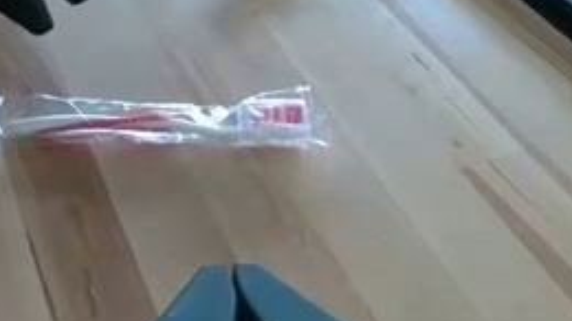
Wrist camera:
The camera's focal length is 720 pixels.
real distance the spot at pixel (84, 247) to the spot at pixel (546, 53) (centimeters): 32
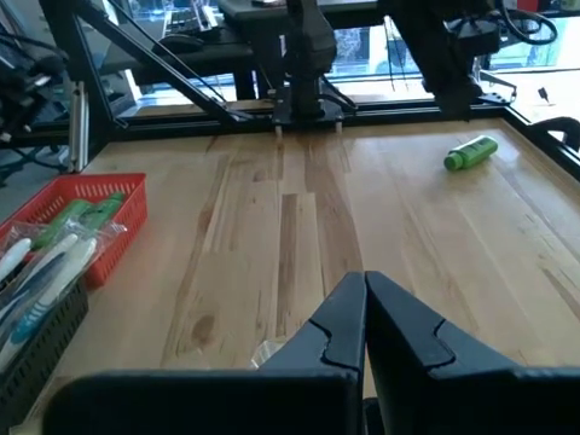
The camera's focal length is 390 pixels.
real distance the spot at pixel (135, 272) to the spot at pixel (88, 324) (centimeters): 7
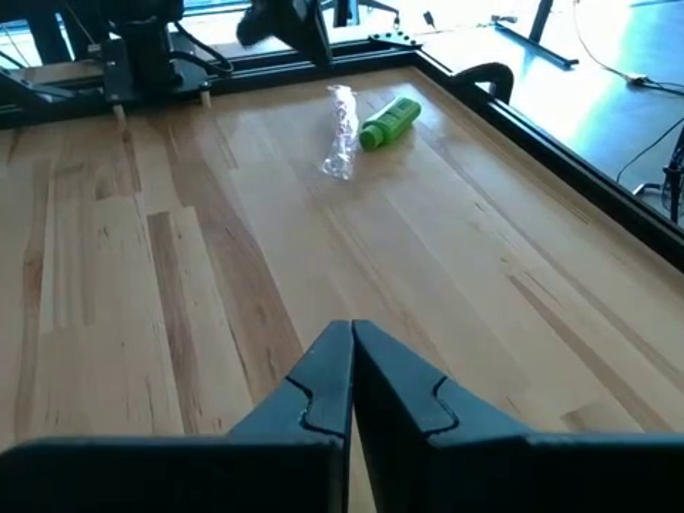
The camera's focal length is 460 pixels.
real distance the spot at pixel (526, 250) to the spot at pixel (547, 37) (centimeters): 340
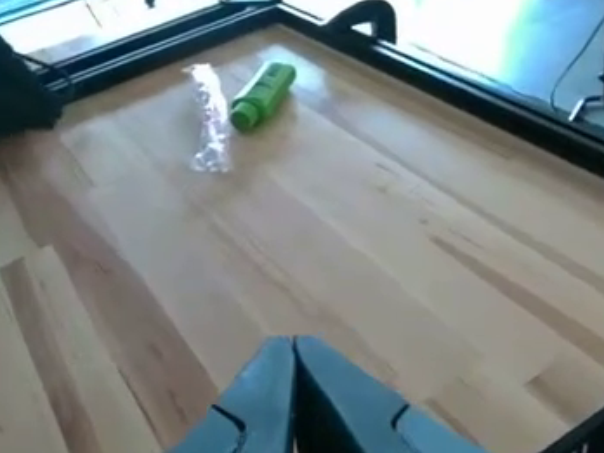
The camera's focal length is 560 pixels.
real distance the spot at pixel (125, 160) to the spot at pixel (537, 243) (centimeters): 34
